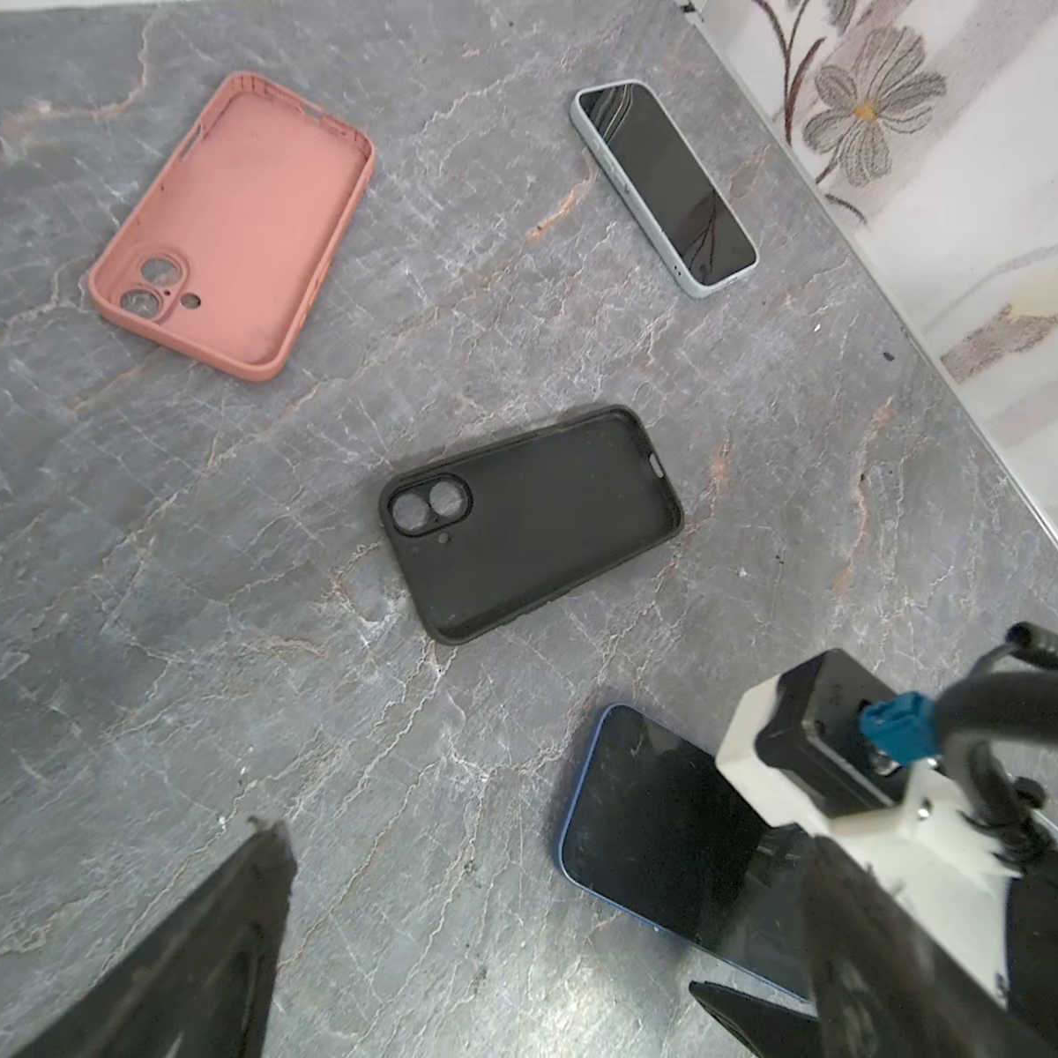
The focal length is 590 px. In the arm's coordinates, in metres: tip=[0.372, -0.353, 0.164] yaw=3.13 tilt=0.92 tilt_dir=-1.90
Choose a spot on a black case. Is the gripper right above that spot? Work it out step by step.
Black case: at (531, 523)
Spot straight below the gripper: (385, 817)
Offset right in the image ≈ 0.056 m
Offset up in the image ≈ 0.120 m
Image right, in the arm's axes = (cos(yaw), sin(yaw)) = (cos(3.13), sin(3.13)) = (-1.000, 0.012)
Image up, in the arm's axes = (-sin(yaw), cos(yaw)) = (-0.012, -1.000)
Move = offset right · image right + offset up · image up = 0.056 · (-1.000, 0.012) + 0.120 · (-0.012, -1.000) = (-0.057, -0.119) m
New position = tip + move = (0.372, -0.353) + (-0.057, -0.119) = (0.315, -0.472) m
Length of the move = √((-0.057)² + (-0.119)²) = 0.132 m
Lined up (within 0.02 m)? 0.132 ≥ 0.02, so no
